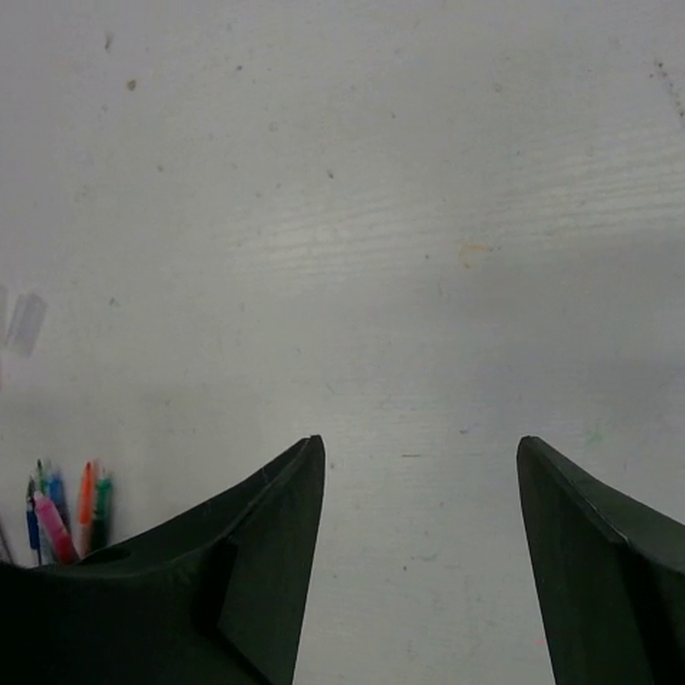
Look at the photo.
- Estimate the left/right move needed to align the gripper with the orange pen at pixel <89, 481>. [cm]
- Left: 22.5 centimeters
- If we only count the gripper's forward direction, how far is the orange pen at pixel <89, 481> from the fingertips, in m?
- About 0.090 meters
